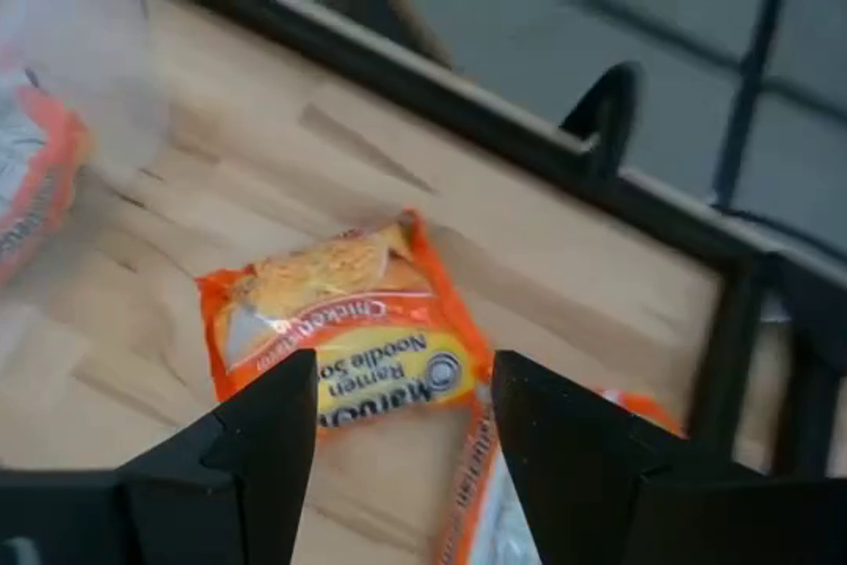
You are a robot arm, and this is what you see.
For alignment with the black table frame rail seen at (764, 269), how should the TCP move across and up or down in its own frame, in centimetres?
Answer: right 23.5 centimetres, down 4.2 centimetres
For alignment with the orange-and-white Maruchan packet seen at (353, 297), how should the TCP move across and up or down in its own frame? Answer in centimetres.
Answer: left 1.1 centimetres, down 4.1 centimetres
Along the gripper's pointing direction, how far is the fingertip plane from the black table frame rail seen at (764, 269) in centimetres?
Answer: 19.4 centimetres
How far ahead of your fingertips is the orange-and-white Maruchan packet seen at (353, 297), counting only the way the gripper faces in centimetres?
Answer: 14.4 centimetres
